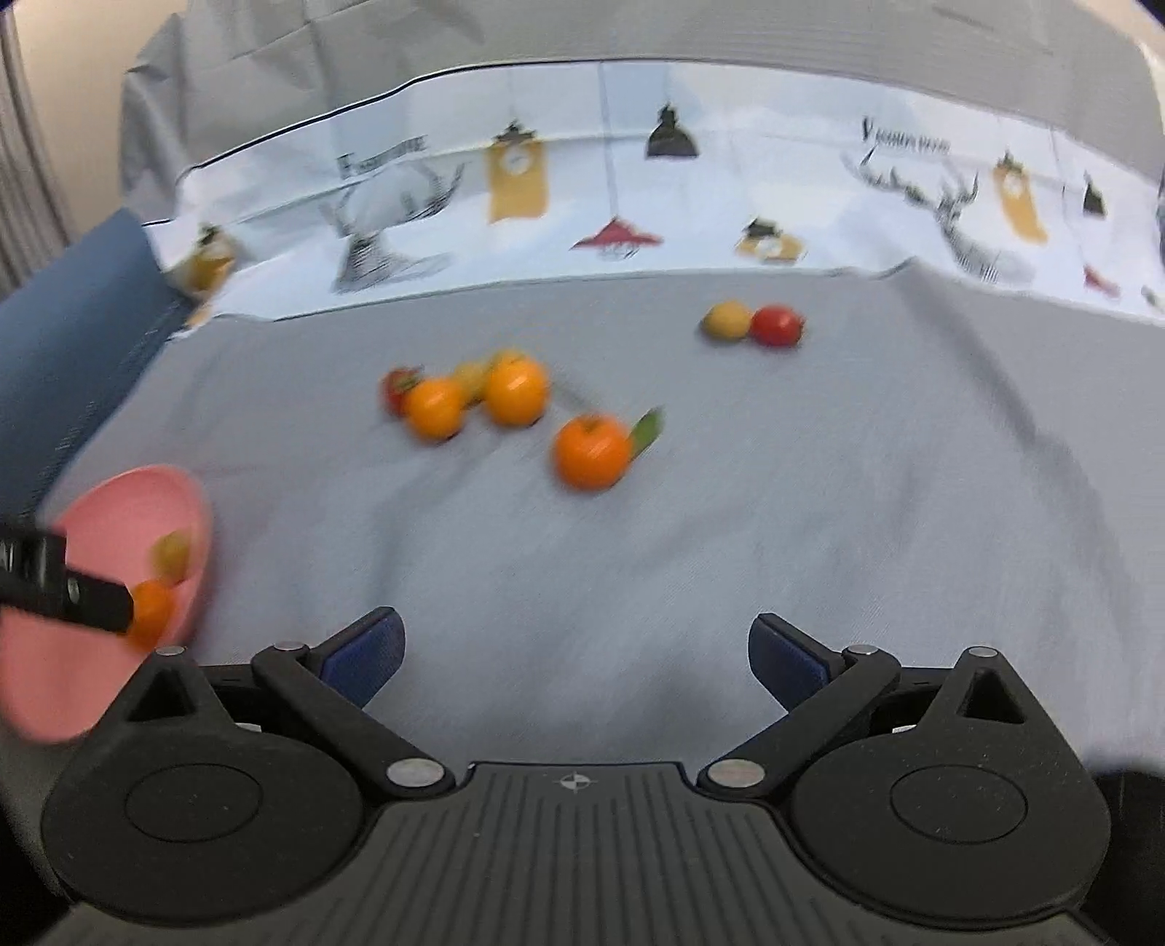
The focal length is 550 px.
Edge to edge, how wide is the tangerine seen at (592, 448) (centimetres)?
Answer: ~3.9 cm
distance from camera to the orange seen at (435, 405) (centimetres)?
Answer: ~30.0 cm
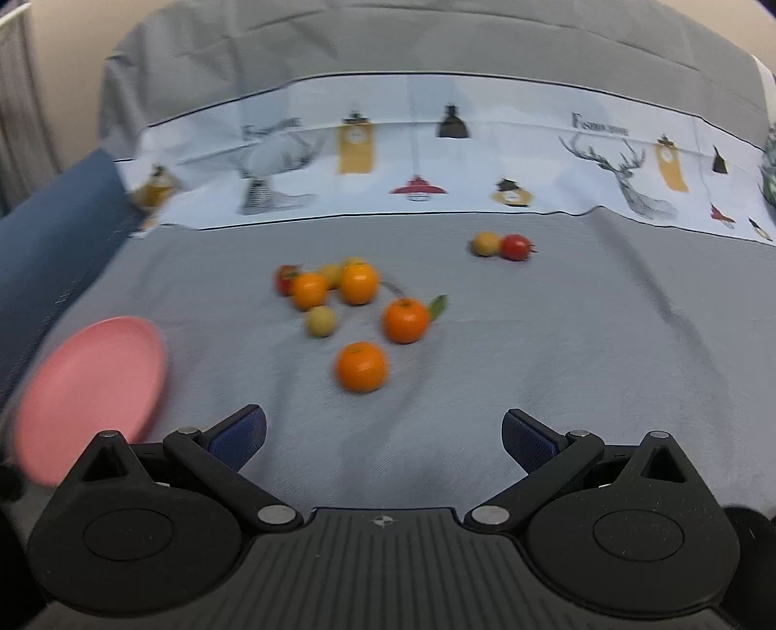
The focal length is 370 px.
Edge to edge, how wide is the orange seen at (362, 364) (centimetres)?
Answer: ~3.8 cm
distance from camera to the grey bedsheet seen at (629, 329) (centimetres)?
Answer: ~28.8 cm
